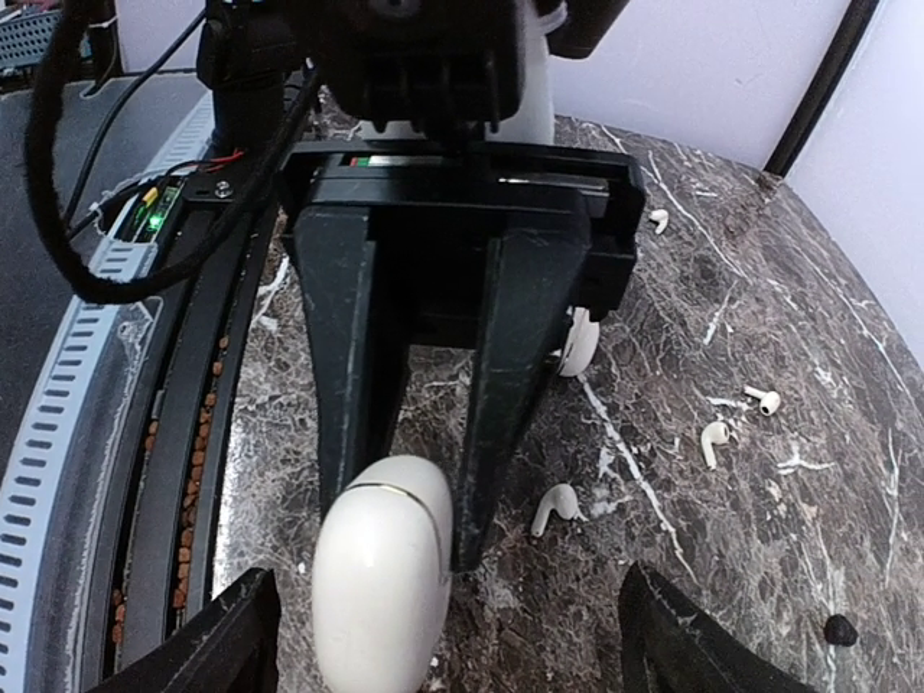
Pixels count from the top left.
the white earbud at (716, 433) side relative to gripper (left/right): Right.
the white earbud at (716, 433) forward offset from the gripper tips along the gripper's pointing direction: 171mm.
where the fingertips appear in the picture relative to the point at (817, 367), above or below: Below.
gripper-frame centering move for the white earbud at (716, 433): Right 172mm; down 85mm.
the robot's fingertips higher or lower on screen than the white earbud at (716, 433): Lower.
